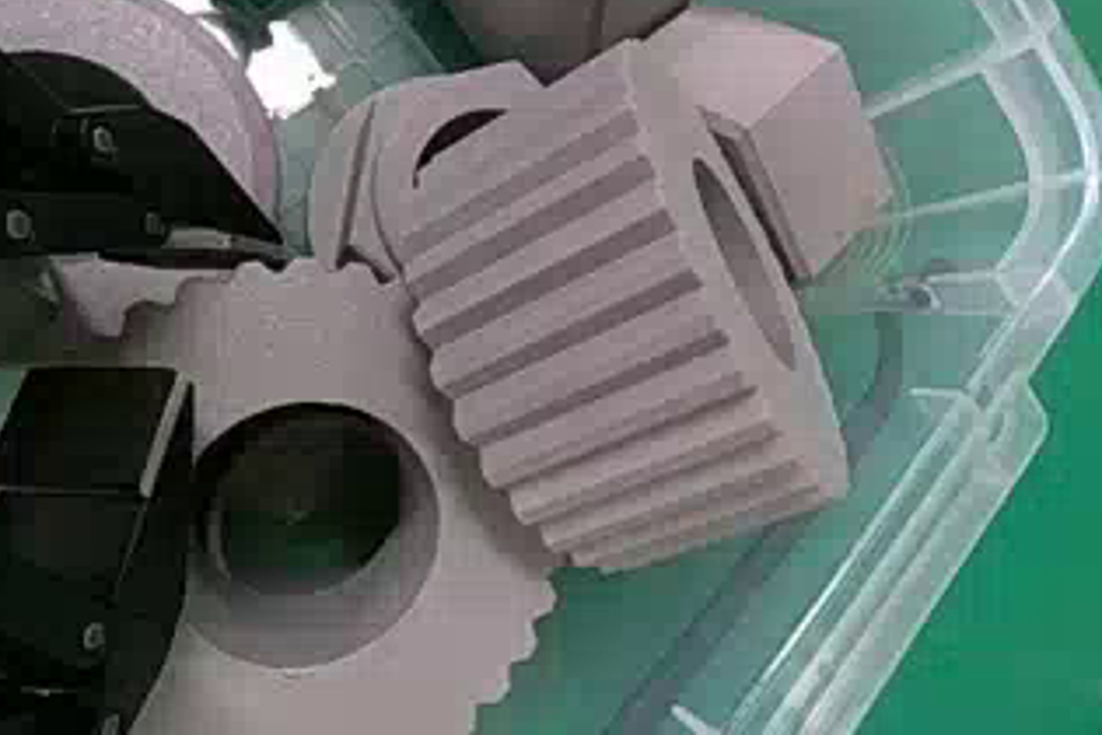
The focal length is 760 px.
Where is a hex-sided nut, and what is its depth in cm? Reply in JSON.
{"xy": [764, 75], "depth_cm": 19.7}
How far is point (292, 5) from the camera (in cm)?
24.6
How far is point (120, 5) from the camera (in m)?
0.19
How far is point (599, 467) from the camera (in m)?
0.14
